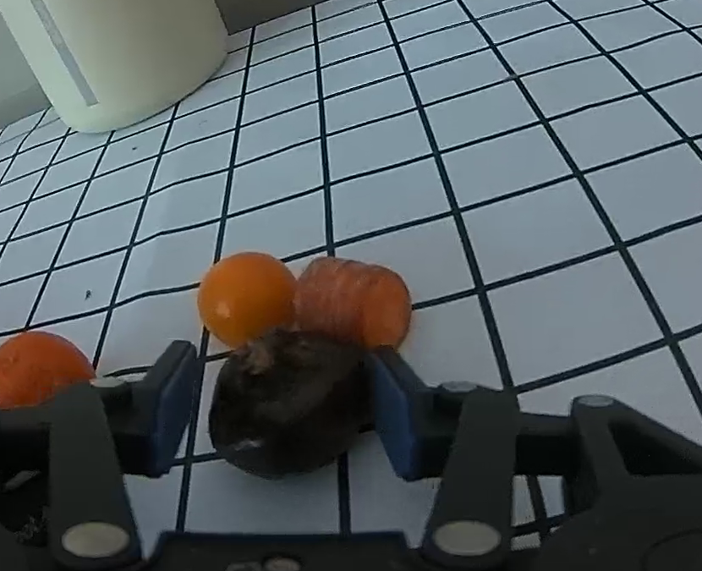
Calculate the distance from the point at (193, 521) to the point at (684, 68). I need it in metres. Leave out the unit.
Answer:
0.258
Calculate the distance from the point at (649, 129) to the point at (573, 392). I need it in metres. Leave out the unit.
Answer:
0.120
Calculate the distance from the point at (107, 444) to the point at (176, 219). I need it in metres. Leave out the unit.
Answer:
0.211
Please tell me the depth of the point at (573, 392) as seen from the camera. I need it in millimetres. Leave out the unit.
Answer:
157
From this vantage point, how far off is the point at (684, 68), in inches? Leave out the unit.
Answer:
9.4
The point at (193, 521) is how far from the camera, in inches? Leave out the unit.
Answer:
6.4
